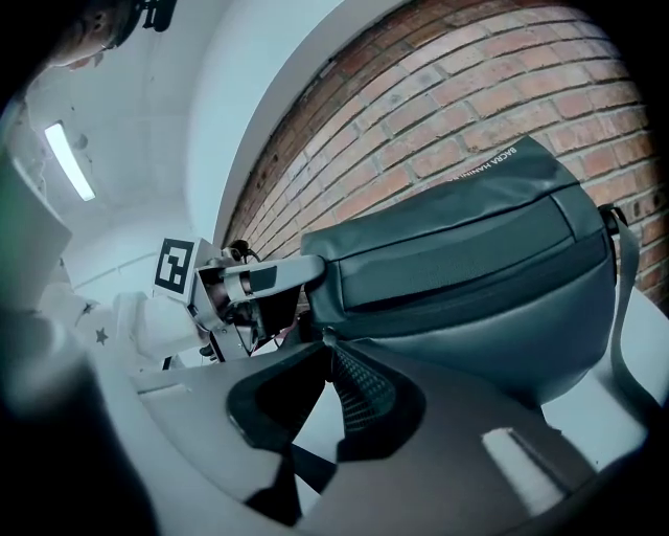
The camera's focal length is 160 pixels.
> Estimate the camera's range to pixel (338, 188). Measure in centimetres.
43 centimetres
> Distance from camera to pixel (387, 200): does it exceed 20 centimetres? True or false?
True
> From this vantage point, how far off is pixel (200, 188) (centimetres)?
93 centimetres
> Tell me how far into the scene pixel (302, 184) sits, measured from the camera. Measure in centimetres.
51 centimetres
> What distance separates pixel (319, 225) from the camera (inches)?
21 inches
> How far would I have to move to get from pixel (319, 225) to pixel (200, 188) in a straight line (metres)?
1.16 metres
